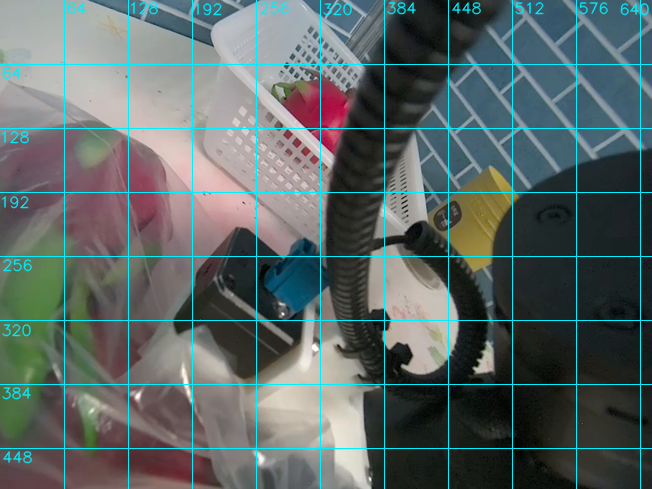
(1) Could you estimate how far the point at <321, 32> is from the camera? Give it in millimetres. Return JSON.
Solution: {"result_mm": 539}
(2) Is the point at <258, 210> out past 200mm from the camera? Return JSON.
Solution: {"result": true}
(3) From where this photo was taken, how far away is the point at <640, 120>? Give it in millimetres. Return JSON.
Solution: {"result_mm": 550}
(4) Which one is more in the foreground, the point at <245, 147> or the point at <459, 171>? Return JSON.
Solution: {"result": "point at <245, 147>"}
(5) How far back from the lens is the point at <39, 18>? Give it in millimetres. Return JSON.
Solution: {"result_mm": 296}
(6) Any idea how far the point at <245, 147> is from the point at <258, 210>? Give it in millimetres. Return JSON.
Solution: {"result_mm": 65}
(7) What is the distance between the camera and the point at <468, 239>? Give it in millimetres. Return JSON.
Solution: {"result_mm": 514}
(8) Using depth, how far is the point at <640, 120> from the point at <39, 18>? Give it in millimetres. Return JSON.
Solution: {"result_mm": 730}
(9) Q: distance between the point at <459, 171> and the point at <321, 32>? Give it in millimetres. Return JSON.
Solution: {"result_mm": 329}
